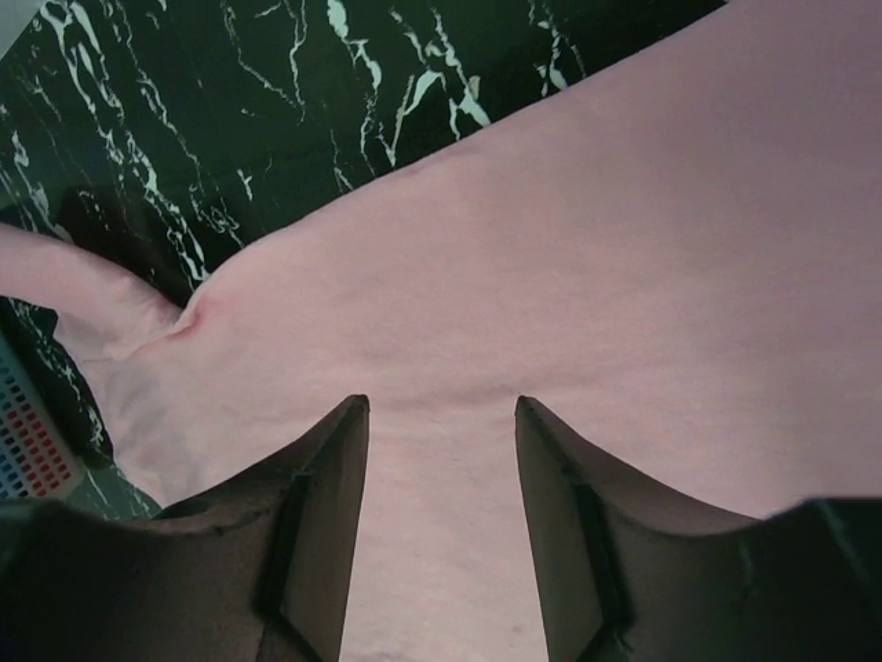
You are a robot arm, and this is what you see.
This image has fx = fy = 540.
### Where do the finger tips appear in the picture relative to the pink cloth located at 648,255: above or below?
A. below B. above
A.

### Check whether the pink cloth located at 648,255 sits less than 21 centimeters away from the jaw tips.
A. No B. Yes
B.

